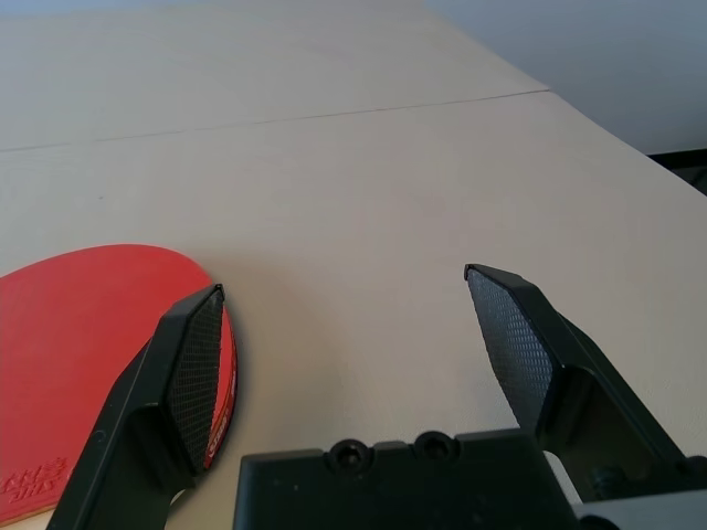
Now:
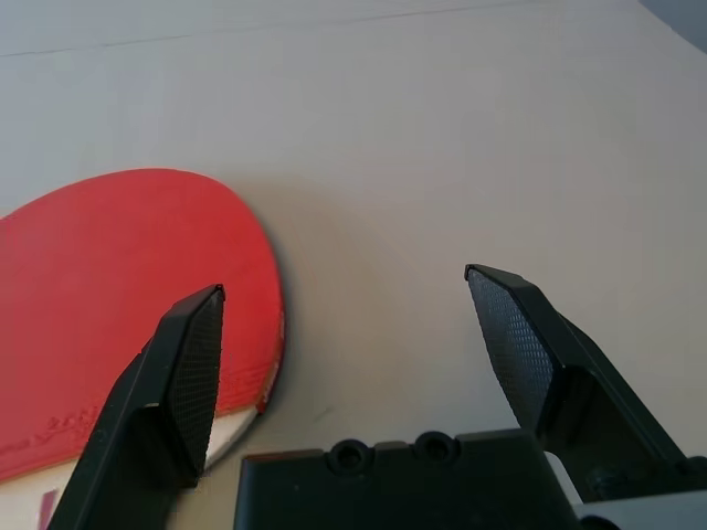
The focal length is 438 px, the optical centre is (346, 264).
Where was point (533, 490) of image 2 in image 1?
on the gripper
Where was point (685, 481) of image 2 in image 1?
on the gripper
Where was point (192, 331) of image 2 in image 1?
on the gripper
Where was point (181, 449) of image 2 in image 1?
on the gripper
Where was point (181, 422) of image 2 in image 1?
on the gripper
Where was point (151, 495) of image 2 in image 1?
on the gripper
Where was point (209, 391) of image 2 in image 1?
on the gripper
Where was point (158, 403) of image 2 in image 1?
on the gripper
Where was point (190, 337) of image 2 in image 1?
on the gripper
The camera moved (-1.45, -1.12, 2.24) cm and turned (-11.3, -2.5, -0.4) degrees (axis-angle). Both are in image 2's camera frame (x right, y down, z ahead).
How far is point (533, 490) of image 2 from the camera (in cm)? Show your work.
In image 1: it moves with the camera, so can't triangulate
Depth by eye ≈ 5.7 cm
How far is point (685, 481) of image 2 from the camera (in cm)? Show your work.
In image 1: it moves with the camera, so can't triangulate
Depth by eye ≈ 6.2 cm
